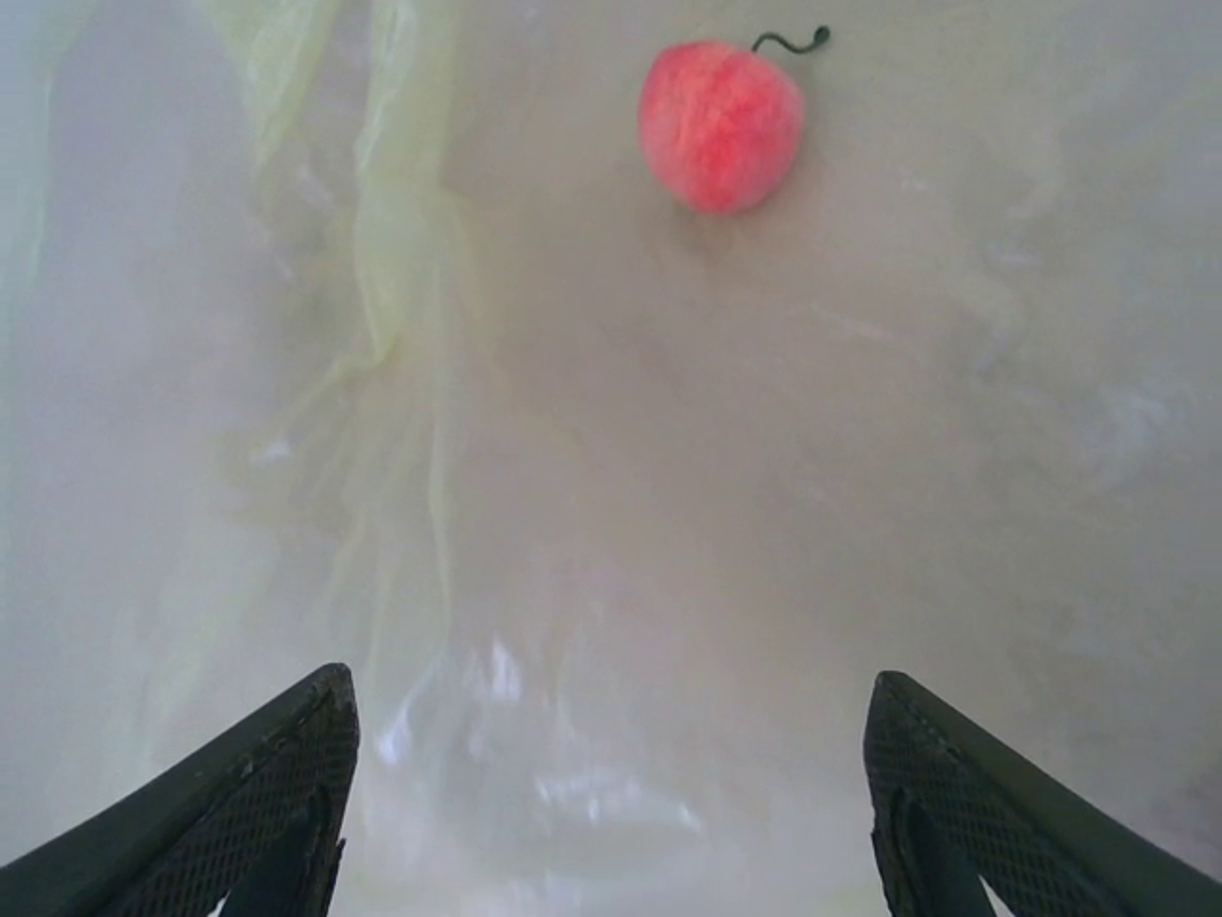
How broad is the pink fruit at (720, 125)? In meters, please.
0.043 m
